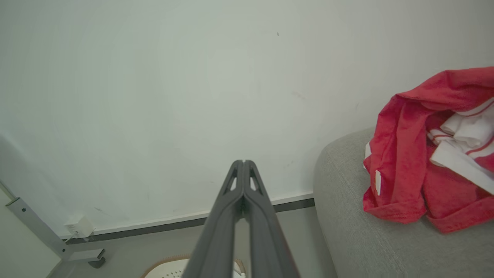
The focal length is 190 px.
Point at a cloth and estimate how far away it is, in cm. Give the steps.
Location: (412, 182)
Edge pixels: (428, 79), (428, 218)
Size in pixels = 218 − 79 = 139 px
True size ≈ 16.9 cm
Depth = focal length × true size ÷ size in pixels = 190 × 16.9 ÷ 139 = 23.1 cm
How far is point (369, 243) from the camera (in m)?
0.252
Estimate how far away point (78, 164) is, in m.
0.709
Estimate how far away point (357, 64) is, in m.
0.495
